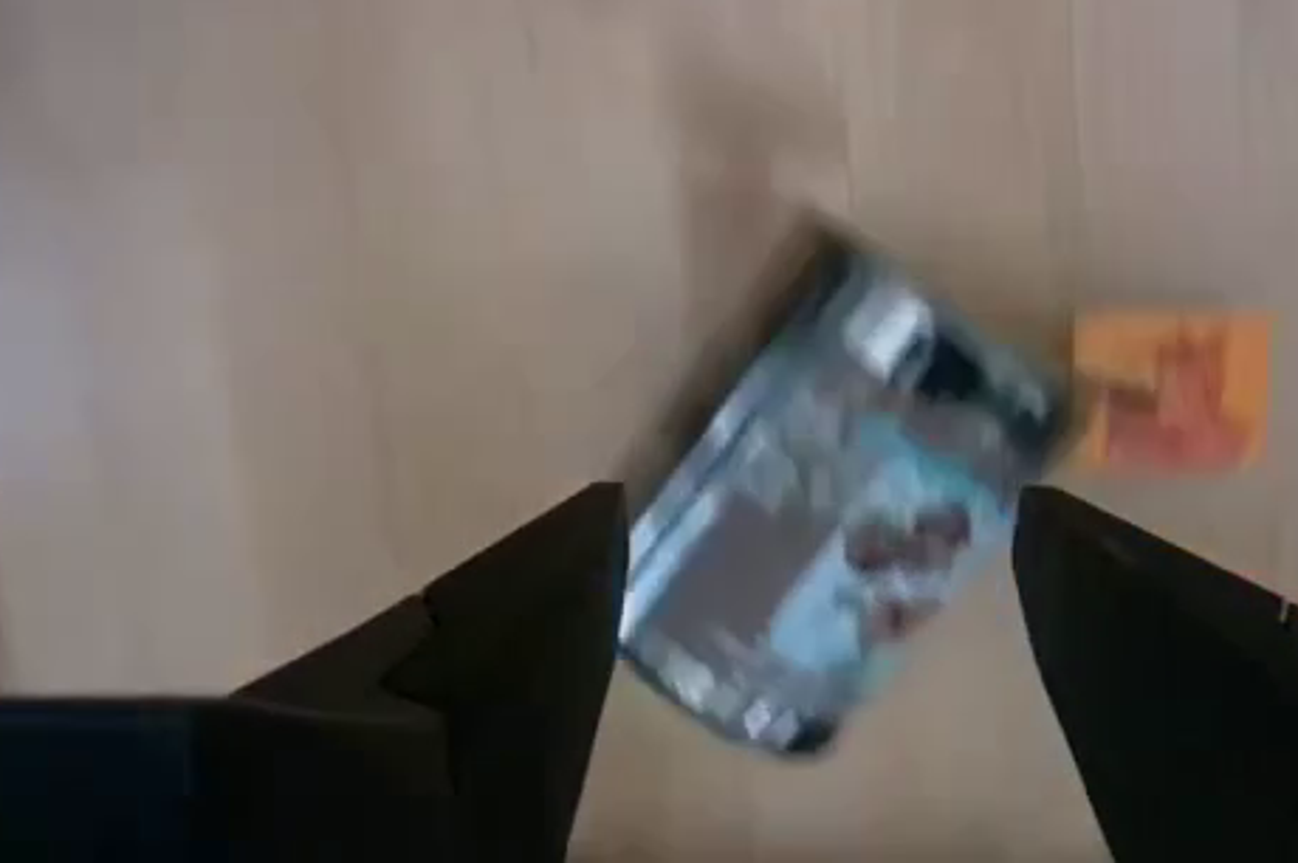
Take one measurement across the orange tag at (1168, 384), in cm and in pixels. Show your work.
Real size ≈ 4.0 cm
Edge pixels: (1166, 473), (1170, 309)
Apparent size = √((1170 - 1166)² + (473 - 309)²) = 164 px
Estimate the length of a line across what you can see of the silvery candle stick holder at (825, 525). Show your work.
Real size ≈ 6.3 cm
Edge pixels: (703, 429), (946, 594)
Apparent size = √((946 - 703)² + (594 - 429)²) = 294 px
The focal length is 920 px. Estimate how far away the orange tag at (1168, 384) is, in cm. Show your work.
Depth = focal length × real size / apparent size = 920 × 4.0 / 164 = 22.4 cm
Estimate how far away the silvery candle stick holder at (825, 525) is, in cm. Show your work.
Depth = focal length × real size / apparent size = 920 × 6.3 / 294 = 19.7 cm
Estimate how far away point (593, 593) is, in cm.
8.8
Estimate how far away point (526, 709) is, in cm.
7.1
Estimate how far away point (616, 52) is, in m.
0.241
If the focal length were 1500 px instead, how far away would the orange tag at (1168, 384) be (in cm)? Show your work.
Depth = focal length × real size / apparent size = 1500 × 4.0 / 164 = 36.6 cm
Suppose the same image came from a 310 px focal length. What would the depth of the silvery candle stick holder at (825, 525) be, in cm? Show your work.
Depth = focal length × real size / apparent size = 310 × 6.3 / 294 = 6.6 cm
